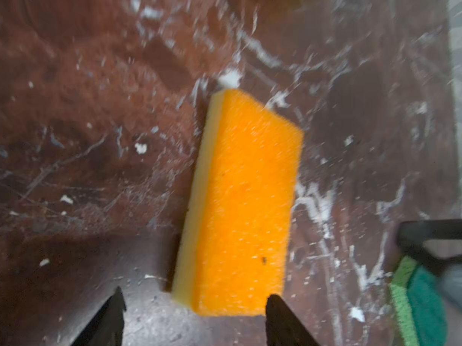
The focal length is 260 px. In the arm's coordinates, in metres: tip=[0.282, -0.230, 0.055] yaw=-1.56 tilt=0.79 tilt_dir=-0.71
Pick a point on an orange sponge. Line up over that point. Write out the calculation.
Orange sponge: at (234, 240)
Spot straight below the gripper: (142, 278)
Offset right in the image ≈ 0.045 m
Offset up in the image ≈ 0.016 m
Image right, in the arm's axes = (cos(yaw), sin(yaw)) = (cos(-1.56), sin(-1.56)) = (0.011, -1.000)
Image up, in the arm's axes = (-sin(yaw), cos(yaw)) = (1.000, 0.011)
Move = offset right * image right + offset up * image up = 0.045 * (0.011, -1.000) + 0.016 * (1.000, 0.011) = (0.016, -0.045) m
Target = tip + move = (0.282, -0.230) + (0.016, -0.045) = (0.298, -0.275) m
Length of the move = sqrt(0.016^2 + (-0.045)^2) = 0.048 m
Already lined up (within 0.02 m)? 0.048 >= 0.02, so no
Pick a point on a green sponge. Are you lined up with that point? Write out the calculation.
Green sponge: at (416, 297)
Spot straight below the gripper: (142, 278)
Offset right in the image ≈ 0.313 m
Offset up in the image ≈ -0.068 m
Image right, in the arm's axes = (cos(yaw), sin(yaw)) = (cos(-1.56), sin(-1.56)) = (0.011, -1.000)
Image up, in the arm's axes = (-sin(yaw), cos(yaw)) = (1.000, 0.011)
Move = offset right * image right + offset up * image up = 0.313 * (0.011, -1.000) + (-0.068) * (1.000, 0.011) = (-0.065, -0.314) m
Target = tip + move = (0.282, -0.230) + (-0.065, -0.314) = (0.217, -0.544) m
Length of the move = sqrt((-0.065)^2 + (-0.314)^2) = 0.321 m
Lined up (within 0.02 m)? 0.321 >= 0.02, so no
